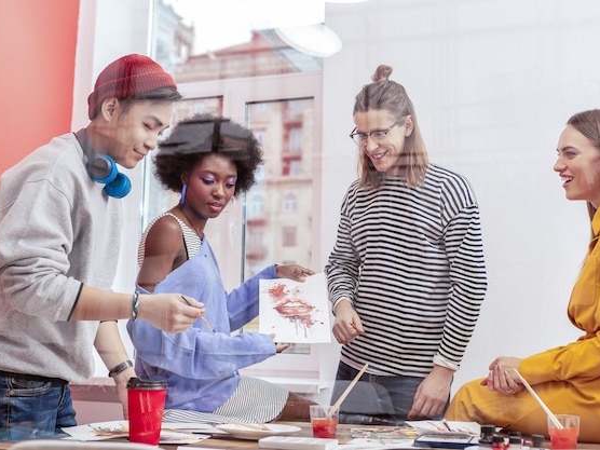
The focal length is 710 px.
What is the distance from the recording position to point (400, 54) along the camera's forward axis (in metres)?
2.16

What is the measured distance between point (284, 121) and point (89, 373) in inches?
38.4

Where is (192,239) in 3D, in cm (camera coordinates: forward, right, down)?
(223, -34, 4)

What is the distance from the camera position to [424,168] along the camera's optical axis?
2113 mm

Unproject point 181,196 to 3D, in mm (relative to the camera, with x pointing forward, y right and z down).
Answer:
(2286, -378, -90)

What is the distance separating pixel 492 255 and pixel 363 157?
488 mm

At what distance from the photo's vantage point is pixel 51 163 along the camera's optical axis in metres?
2.02

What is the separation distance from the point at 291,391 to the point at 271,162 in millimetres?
715

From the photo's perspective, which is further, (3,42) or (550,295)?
(3,42)

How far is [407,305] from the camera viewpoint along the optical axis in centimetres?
207

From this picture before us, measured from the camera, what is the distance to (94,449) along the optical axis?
128 cm

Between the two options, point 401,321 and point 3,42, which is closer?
point 401,321

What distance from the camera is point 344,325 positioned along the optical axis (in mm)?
2137

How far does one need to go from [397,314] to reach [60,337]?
3.15 ft

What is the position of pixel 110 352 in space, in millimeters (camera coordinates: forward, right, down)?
(2185, -579, 389)

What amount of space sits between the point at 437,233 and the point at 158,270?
2.81ft

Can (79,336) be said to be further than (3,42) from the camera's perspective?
No

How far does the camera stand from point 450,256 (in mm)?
2055

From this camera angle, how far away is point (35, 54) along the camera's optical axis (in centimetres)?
250

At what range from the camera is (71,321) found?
78.6 inches

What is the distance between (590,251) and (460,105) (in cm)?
56
